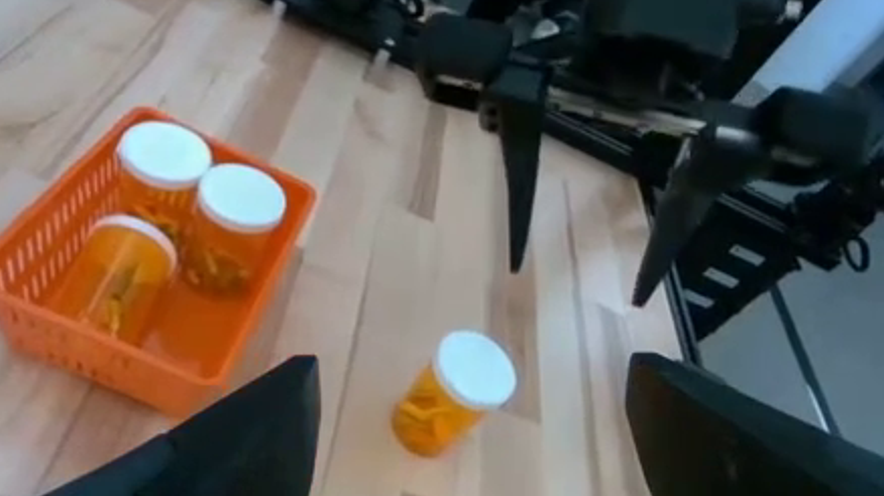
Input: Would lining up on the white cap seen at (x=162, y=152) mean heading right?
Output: No
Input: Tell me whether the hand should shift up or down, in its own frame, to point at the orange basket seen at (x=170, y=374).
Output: Down
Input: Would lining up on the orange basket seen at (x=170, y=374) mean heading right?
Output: No
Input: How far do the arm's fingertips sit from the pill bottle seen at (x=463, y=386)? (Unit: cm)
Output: About 21.9 centimetres
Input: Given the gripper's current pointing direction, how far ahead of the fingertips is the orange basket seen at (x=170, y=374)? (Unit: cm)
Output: About 14.7 centimetres
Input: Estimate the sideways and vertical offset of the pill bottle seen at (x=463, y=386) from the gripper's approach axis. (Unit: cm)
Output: 1.1 centimetres right, then 11.0 centimetres down
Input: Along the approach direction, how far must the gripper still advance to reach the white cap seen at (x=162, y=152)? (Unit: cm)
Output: About 23.9 centimetres
